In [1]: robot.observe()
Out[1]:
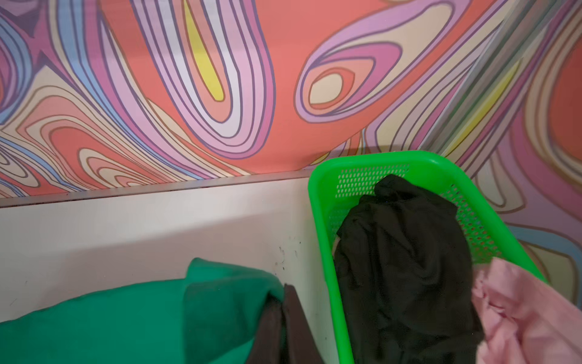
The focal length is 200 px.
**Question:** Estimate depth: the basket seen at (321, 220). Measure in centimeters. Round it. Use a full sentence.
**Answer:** The camera is separated from the basket seen at (321, 220) by 31 centimetres.

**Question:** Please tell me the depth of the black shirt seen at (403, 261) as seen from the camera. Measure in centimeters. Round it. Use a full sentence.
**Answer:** The distance between the lens and the black shirt seen at (403, 261) is 26 centimetres.

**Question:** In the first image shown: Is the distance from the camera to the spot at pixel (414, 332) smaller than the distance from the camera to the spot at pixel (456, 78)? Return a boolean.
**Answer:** True

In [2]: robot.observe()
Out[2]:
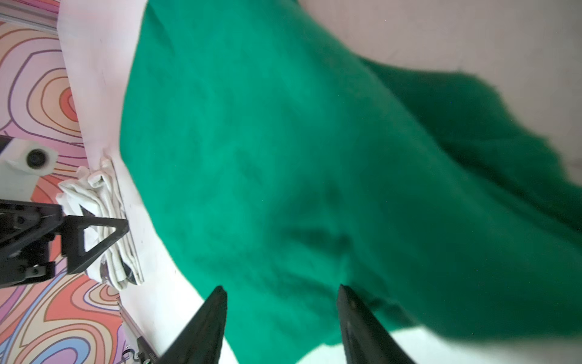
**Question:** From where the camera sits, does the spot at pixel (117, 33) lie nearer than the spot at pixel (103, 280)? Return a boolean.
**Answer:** True

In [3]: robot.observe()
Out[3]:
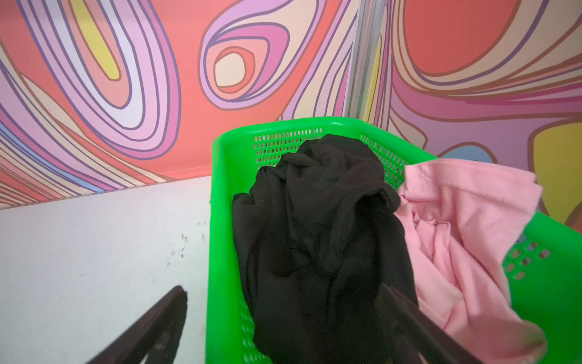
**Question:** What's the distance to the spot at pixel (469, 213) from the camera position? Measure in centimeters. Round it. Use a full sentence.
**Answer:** The estimated depth of the spot at pixel (469, 213) from the camera is 19 centimetres.

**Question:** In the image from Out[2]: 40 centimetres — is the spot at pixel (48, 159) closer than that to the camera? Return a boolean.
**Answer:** True

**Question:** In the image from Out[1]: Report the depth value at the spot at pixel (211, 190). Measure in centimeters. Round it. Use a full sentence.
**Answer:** The depth of the spot at pixel (211, 190) is 47 centimetres.

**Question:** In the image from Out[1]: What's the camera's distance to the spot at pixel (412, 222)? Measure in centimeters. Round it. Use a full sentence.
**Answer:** Looking through the camera, the spot at pixel (412, 222) is about 29 centimetres away.

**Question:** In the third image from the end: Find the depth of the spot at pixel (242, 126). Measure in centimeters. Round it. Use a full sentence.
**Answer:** The spot at pixel (242, 126) sits 41 centimetres from the camera.

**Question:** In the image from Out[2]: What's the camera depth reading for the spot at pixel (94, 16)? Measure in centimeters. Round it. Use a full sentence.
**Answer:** The spot at pixel (94, 16) is at a depth of 31 centimetres.

